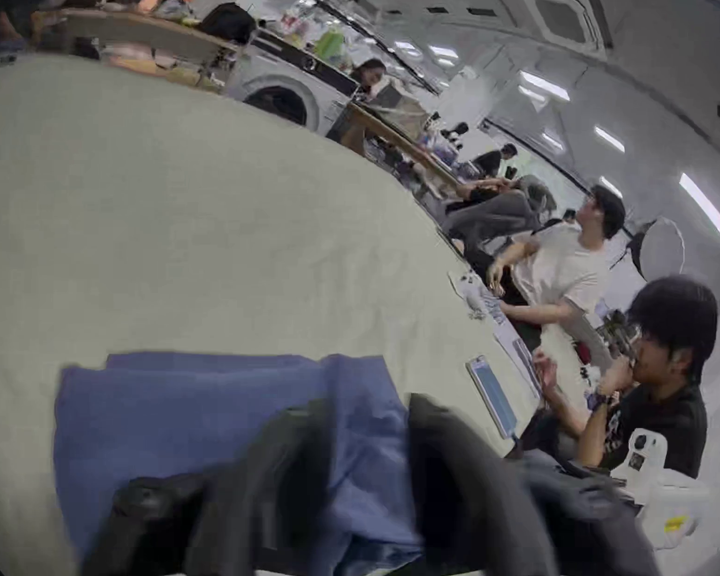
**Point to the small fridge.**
small fridge not visible

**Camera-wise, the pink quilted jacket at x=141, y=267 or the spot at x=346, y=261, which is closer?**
not in this picture

